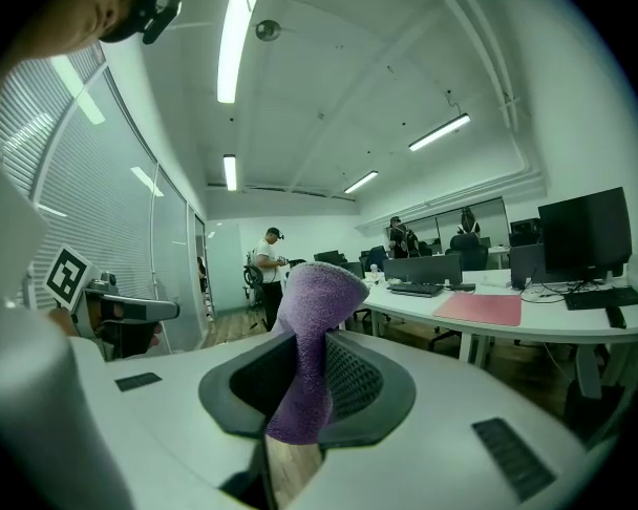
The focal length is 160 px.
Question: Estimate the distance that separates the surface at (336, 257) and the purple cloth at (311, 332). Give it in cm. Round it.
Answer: 226cm

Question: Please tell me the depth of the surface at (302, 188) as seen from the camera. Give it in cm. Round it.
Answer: 479cm

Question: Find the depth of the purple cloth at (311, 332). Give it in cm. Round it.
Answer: 10cm

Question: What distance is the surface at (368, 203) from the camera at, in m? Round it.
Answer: 5.37m

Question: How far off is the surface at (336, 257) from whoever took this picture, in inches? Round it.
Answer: 92in

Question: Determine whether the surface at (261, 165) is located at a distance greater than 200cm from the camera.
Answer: yes

